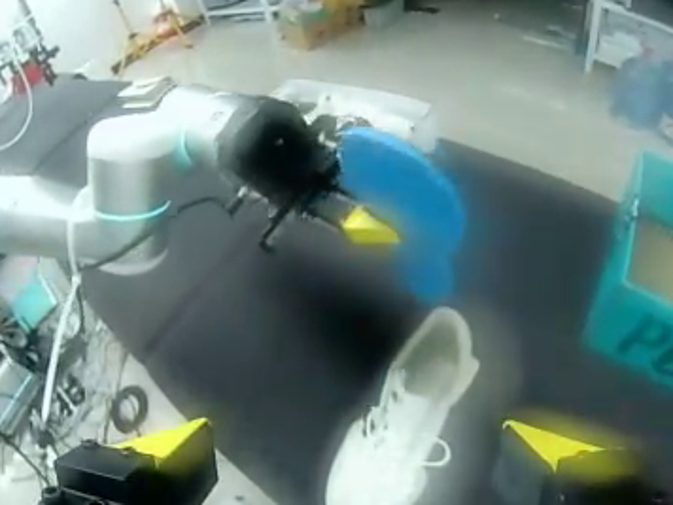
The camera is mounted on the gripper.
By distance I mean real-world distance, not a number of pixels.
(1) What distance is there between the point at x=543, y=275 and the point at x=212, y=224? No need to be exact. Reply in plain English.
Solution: Roughly 610 mm.
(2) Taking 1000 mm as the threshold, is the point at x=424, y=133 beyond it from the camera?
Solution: no
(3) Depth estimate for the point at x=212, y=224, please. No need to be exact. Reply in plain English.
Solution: 771 mm from the camera.
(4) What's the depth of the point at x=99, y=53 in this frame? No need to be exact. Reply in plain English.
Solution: Roughly 3612 mm from the viewpoint.
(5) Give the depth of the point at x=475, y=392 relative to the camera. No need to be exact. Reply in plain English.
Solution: 473 mm or so.
